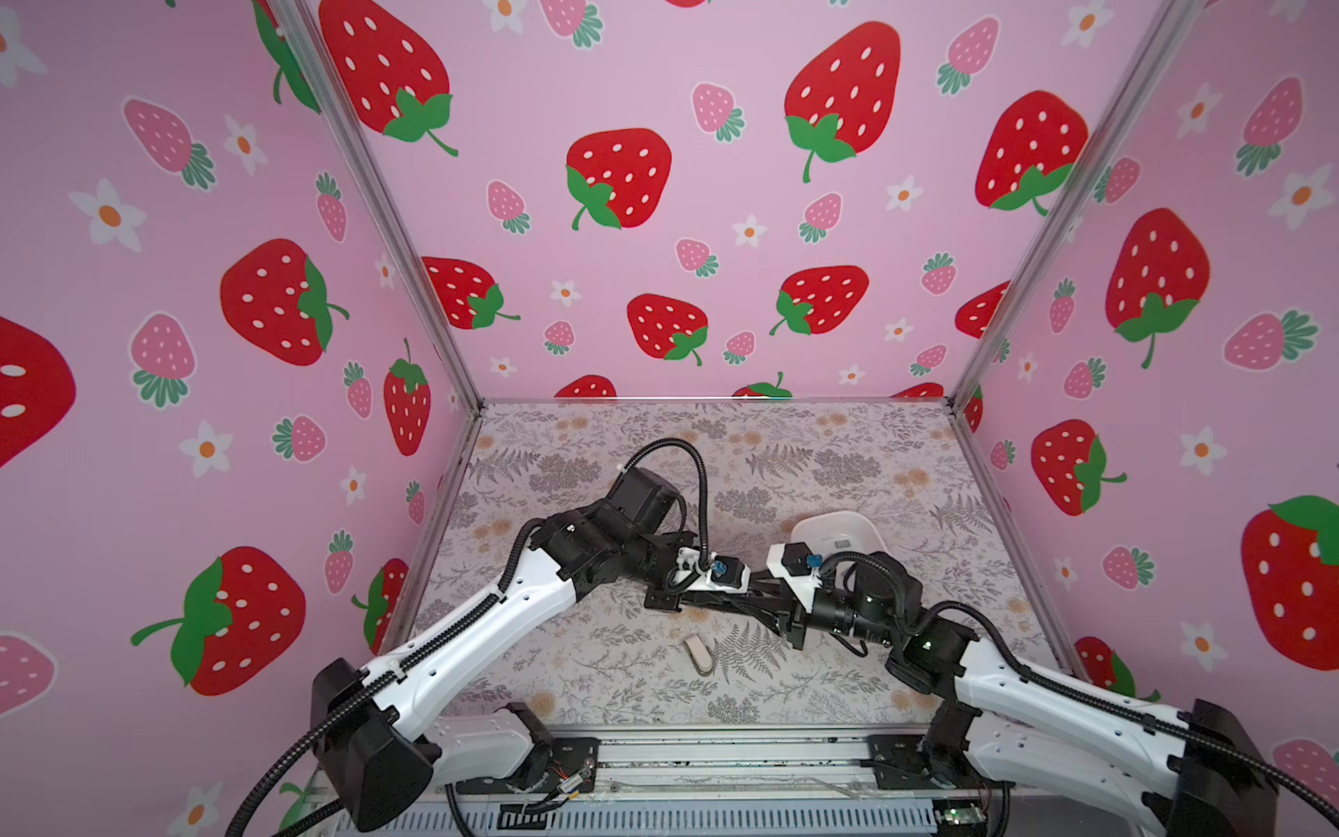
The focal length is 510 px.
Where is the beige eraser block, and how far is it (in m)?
(695, 646), 0.843 m
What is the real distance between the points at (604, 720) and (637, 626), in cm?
15.6
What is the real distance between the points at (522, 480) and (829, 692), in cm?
72.6
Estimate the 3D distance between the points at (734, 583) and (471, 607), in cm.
27.1
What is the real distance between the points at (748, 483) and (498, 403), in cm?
63.6
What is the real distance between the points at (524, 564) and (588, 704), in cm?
43.5
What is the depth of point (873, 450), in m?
1.145
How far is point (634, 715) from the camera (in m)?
0.803
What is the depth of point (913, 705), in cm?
80.9
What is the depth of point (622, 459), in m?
1.131
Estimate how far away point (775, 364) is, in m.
1.206
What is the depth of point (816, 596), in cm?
64.4
